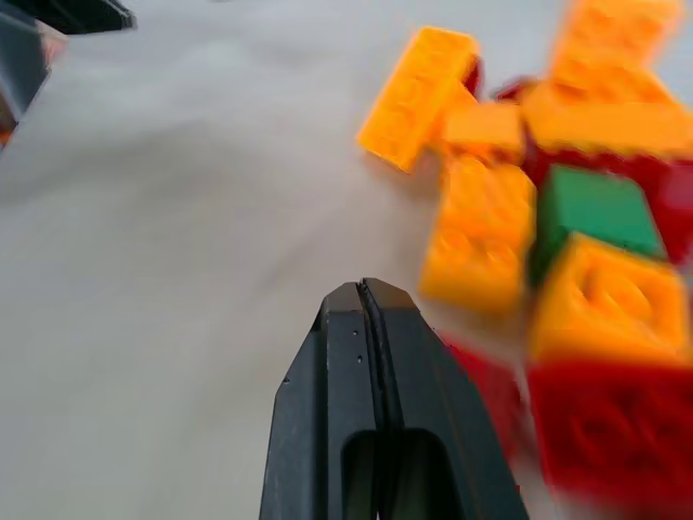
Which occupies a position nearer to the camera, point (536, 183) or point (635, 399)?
point (635, 399)

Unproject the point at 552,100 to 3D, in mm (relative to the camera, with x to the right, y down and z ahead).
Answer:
(76, -57, 152)

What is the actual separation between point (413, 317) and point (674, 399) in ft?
0.197

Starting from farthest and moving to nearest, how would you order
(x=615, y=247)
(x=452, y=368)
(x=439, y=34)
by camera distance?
(x=439, y=34), (x=615, y=247), (x=452, y=368)

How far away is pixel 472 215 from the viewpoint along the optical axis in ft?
0.426

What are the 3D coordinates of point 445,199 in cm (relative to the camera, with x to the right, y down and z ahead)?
(3.4, -1.9, 13.7)

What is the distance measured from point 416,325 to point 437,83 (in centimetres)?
13.3

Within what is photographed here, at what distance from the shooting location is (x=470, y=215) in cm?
13.0

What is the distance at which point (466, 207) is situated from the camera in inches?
5.17

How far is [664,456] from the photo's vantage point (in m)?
0.082

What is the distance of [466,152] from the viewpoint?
0.151 m

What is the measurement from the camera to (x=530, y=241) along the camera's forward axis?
131mm

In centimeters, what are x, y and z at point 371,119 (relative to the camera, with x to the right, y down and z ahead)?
(1.3, -5.9, 18.0)

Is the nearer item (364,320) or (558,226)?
(364,320)

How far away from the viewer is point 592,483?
0.085m

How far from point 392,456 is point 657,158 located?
0.433 ft

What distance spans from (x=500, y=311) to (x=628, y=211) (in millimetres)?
46

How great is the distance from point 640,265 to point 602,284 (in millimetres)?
12

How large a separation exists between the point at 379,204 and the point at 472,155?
42 mm

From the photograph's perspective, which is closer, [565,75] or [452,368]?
[452,368]

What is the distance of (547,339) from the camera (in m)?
0.109

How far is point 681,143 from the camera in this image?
0.133 metres

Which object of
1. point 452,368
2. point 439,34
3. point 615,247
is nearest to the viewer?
point 452,368
